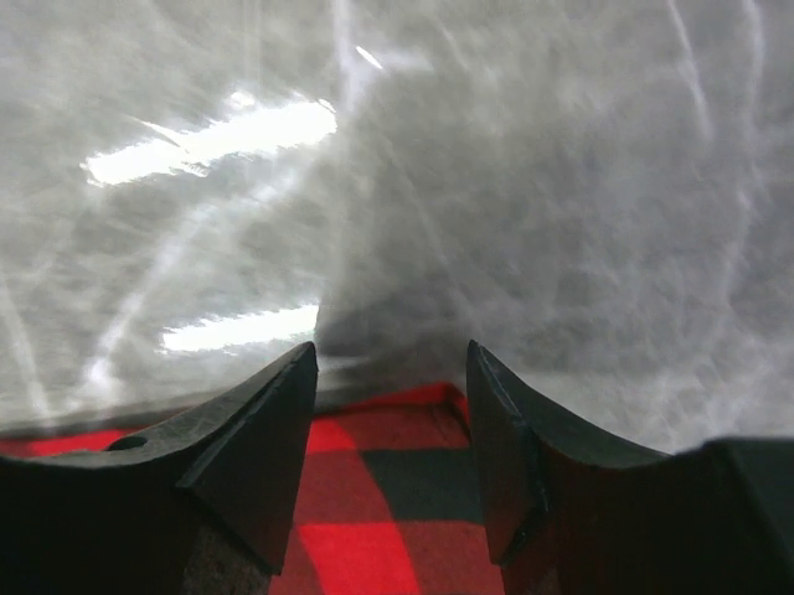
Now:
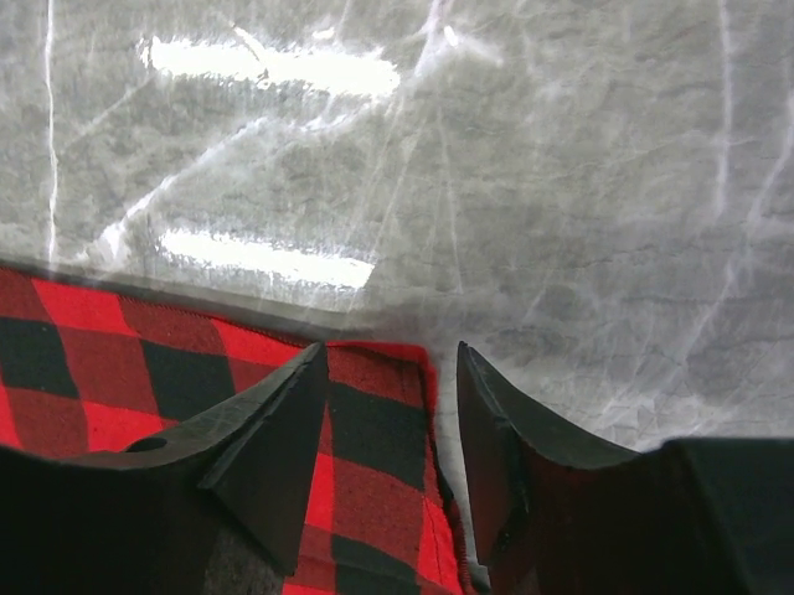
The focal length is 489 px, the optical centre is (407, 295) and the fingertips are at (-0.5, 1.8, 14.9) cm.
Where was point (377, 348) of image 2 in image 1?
[403, 398]
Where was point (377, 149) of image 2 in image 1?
[335, 197]
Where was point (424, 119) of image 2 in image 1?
[372, 151]
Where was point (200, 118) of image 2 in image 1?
[147, 228]
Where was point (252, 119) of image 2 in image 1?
[201, 212]
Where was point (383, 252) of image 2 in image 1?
[376, 297]
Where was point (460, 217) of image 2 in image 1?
[443, 236]
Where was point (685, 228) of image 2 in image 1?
[681, 170]
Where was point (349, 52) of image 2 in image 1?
[269, 108]
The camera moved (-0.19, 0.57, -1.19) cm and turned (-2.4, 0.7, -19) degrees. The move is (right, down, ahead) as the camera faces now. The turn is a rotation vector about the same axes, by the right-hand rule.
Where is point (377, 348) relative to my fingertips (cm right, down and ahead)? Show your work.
In image 1: (403, 398)
Lens distortion: small
With the camera's turn undone = (403, 398) rotated by (2.4, -0.7, 19) degrees = (367, 369)
Shift in y = 369 - 348 = 21 px
Pixels from centre = 369 - 295 = 74 px
Depth = (focal length × move down - pixels from centre × move ahead) / shift = (489 × 0.57 - 74 × (-1.19)) / 21 = (278.73 - (-88.06)) / 21 = 366.79 / 21 = 17.5 cm
Right of the camera = (x - centre x) × depth / focal length = (377 - 407) × 17.5 / 489 = -1.1 cm
Down from the camera = (y - centre y) × depth / focal length = (348 - 295) × 17.5 / 489 = 1.9 cm
From the fingertips = (right, down, depth) - fingertips = (-1.1, 1.9, 17.5) - (-0.5, 1.8, 14.9) = (-0.6, 0.1, 2.6) cm
Would closing now pinch that exact spot? no
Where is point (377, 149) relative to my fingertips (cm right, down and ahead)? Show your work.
In image 1: (335, 197)
Lens distortion: small
With the camera's turn undone = (335, 197) rotated by (2.4, -0.7, 19) degrees = (368, 156)
Shift in x = 368 - 377 = -9 px, too small to triangulate
Depth by eye ≈ 14.7 cm
Right of the camera = (x - centre x) × depth / focal length = (377 - 407) × 14.7 / 489 = -0.9 cm
Down from the camera = (y - centre y) × depth / focal length = (149 - 295) × 14.7 / 489 = -4.4 cm
From the fingertips = (right, down, depth) - fingertips = (-0.9, -4.4, 14.7) - (-0.5, 1.8, 14.9) = (-0.4, -6.2, -0.2) cm
Would closing now pinch that exact spot? no
